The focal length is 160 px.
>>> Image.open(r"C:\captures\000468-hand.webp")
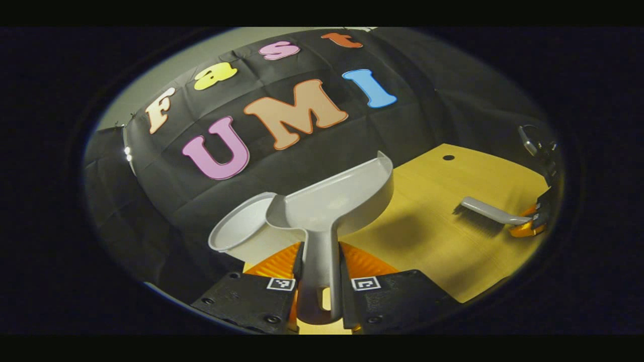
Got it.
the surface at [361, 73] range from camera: 48.3 cm.
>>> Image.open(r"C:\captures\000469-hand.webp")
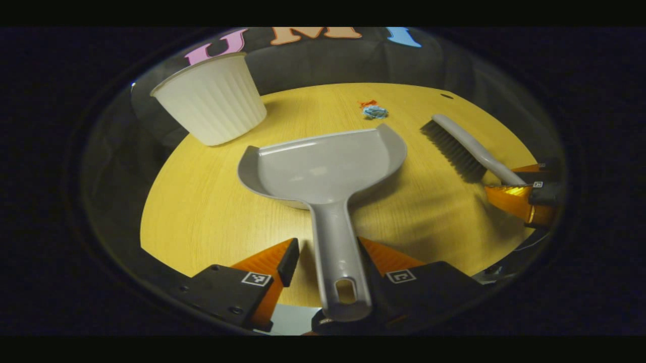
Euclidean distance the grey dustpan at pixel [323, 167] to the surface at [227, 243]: 16.6 cm.
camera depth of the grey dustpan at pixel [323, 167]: 20.7 cm.
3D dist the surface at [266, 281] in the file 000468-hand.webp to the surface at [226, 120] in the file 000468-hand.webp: 62.0 cm.
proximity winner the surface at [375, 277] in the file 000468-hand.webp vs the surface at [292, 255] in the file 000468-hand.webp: The surface at [375, 277] in the file 000468-hand.webp.
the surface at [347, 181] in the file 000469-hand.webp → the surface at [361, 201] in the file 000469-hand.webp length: 3.3 cm.
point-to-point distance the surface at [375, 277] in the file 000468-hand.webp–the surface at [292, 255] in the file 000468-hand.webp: 6.2 cm.
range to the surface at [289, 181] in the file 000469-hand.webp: 20.1 cm.
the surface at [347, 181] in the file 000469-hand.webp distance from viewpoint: 18.9 cm.
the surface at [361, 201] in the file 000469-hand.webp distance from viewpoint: 17.3 cm.
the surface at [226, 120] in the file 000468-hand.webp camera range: 48.2 cm.
